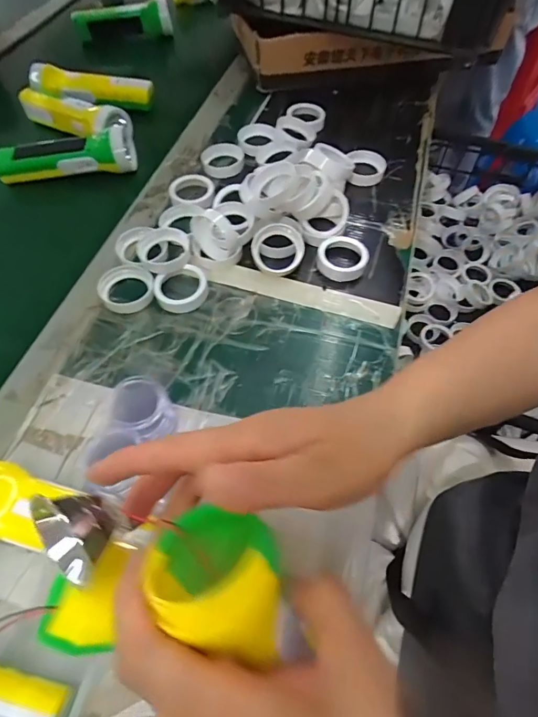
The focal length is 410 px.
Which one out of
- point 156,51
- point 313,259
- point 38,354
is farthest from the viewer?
point 156,51

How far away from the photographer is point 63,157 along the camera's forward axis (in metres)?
0.51

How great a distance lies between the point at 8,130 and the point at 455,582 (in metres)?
1.01

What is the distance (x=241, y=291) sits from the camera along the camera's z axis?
0.43 m

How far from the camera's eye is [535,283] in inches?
28.74

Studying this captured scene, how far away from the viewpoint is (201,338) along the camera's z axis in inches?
15.92

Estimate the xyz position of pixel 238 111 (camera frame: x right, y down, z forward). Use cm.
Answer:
(-4.6, -37.6, 61.8)

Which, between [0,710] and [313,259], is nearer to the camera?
[0,710]

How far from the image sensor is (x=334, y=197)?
0.45 metres

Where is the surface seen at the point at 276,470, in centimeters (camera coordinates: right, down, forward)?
(0.3, 4.7, 17.6)

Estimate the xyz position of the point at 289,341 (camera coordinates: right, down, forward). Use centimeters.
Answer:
(2.1, -1.6, 40.3)

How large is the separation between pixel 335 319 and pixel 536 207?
62.8 cm

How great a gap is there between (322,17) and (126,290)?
1.533 feet

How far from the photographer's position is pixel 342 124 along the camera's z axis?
0.67 meters

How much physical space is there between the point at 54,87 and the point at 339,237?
48.1 centimetres

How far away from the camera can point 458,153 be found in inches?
31.43

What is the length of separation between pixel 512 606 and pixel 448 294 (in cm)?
55.1

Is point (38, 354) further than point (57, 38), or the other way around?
point (57, 38)

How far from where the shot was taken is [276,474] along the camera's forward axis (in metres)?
0.17

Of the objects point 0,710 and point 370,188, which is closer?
point 0,710

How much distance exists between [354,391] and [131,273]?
260 mm

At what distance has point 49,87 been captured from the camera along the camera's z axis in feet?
1.91

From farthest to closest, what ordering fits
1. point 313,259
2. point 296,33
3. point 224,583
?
1. point 296,33
2. point 313,259
3. point 224,583
